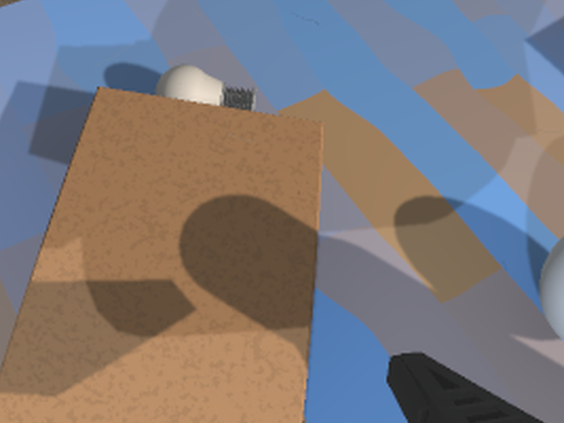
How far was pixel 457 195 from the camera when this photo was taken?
0.223 m

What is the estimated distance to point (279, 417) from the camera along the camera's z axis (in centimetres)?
14.3

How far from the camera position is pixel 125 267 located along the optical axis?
0.157 meters

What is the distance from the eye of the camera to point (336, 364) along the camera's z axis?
0.181 m

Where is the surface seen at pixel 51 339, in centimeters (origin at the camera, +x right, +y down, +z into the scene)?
(-5.6, 3.3, 14.3)

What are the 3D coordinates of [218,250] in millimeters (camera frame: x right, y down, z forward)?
(-17, 11, 165)

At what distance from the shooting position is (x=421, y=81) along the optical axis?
252mm

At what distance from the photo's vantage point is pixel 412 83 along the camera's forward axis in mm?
251

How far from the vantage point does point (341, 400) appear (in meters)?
0.175

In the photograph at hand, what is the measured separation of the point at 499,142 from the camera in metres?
0.241

